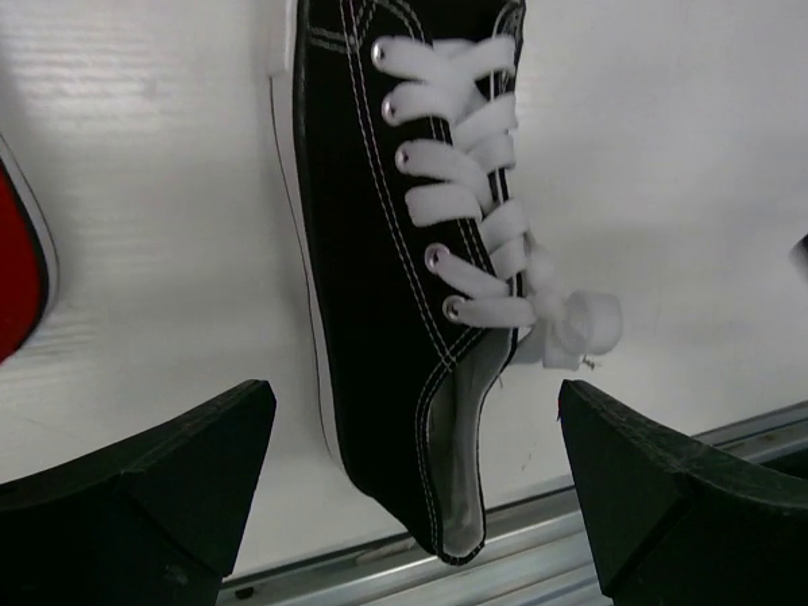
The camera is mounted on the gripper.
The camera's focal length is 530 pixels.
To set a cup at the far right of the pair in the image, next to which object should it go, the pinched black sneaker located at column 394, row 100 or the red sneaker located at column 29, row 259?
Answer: the pinched black sneaker
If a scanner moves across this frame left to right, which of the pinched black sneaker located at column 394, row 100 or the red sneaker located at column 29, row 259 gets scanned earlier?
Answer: the red sneaker
